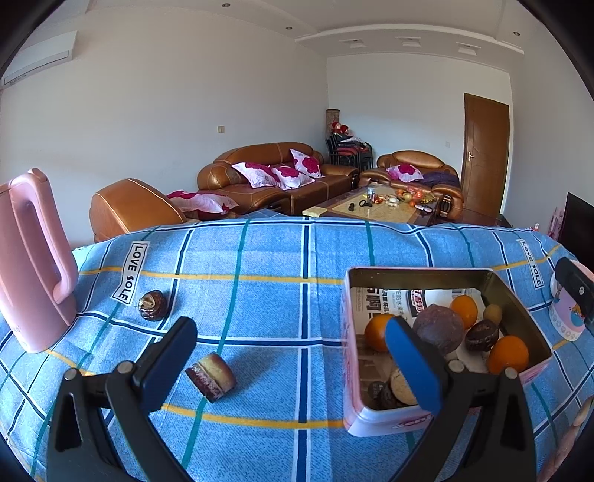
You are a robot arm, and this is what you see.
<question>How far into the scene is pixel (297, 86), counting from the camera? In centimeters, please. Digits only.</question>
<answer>301.7</answer>
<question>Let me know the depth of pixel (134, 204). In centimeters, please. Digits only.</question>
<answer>84.2</answer>
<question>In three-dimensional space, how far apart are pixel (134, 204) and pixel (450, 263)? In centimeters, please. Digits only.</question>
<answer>112.3</answer>
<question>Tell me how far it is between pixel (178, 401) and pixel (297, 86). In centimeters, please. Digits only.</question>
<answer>408.2</answer>
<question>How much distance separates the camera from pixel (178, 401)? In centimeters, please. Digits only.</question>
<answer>13.8</answer>
